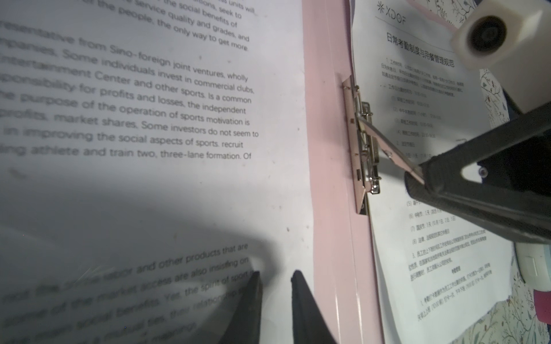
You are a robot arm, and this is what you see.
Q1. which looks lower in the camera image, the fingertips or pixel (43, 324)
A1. Pixel (43, 324).

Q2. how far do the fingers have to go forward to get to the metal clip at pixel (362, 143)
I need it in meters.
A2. About 0.069 m.

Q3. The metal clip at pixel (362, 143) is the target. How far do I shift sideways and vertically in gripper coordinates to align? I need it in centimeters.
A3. 6.3 cm to the right / 4.3 cm up.

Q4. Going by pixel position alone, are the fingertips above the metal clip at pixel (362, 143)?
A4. No.

